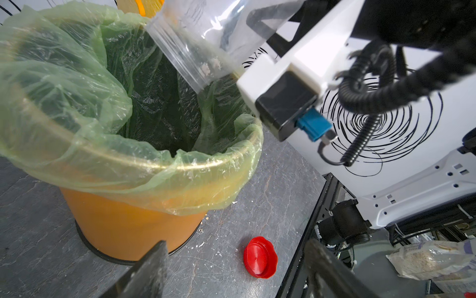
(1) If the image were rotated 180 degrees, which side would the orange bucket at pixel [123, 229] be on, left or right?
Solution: Right
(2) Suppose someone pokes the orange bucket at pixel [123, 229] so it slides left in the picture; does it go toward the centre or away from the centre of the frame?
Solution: Away from the centre
